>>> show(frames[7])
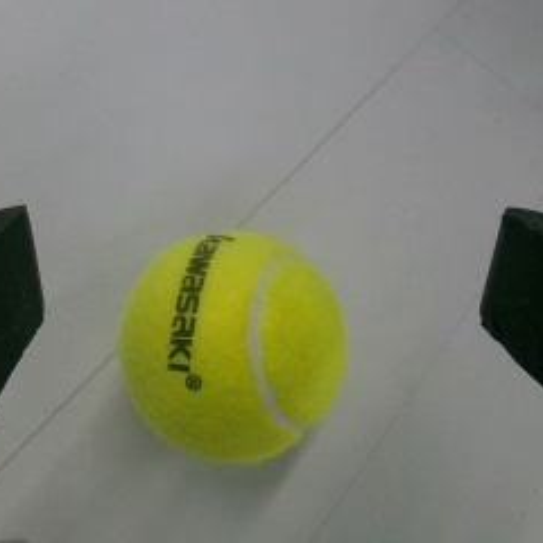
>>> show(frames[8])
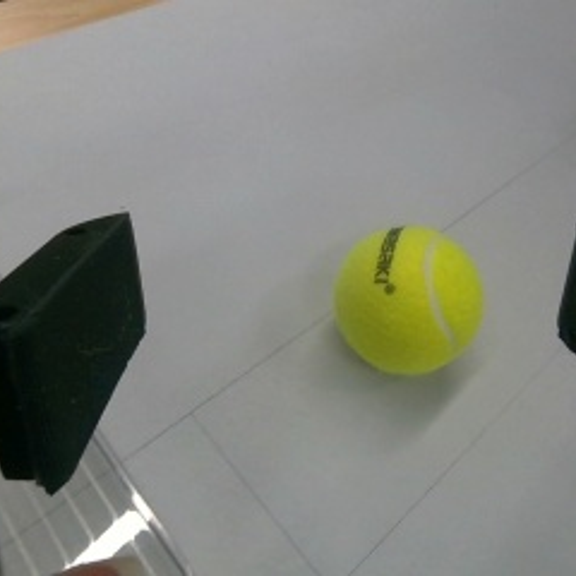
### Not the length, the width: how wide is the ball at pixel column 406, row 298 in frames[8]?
About 6.3 centimetres.

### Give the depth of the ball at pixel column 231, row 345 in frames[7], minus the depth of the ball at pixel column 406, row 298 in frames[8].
-9.1 centimetres.

